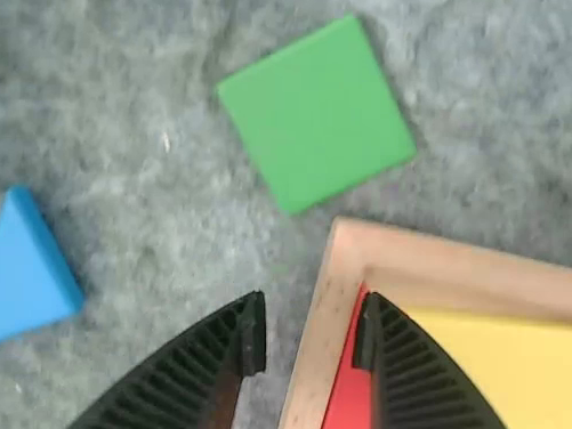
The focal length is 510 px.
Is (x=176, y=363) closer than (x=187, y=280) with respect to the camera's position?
Yes

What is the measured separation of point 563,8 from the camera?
0.122 m

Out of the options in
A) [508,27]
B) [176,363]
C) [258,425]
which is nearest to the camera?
[176,363]

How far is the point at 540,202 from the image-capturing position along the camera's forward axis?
5.17 inches

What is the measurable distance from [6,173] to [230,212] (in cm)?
5.5

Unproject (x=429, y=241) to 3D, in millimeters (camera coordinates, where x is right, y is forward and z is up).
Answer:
(36, 127, -7)

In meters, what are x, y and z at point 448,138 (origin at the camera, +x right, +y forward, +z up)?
(0.040, 0.128, 0.019)

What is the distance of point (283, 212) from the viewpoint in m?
0.131

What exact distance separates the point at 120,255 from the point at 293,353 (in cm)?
5.3

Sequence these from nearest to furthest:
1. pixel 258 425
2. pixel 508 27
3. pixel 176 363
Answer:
1. pixel 176 363
2. pixel 508 27
3. pixel 258 425

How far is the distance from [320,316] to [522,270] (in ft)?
0.172

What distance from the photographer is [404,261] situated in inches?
5.01

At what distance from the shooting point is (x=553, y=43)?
0.404ft

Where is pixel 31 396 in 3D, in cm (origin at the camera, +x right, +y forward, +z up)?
(-6.9, 14.1, -4.9)

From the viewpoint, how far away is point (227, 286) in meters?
0.135

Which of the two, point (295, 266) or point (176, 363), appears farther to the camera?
point (295, 266)

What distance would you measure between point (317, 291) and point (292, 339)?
0.017 m

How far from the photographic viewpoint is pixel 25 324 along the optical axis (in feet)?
0.421

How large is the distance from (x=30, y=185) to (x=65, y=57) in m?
0.032

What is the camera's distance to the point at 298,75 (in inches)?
4.65

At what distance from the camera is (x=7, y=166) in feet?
0.420
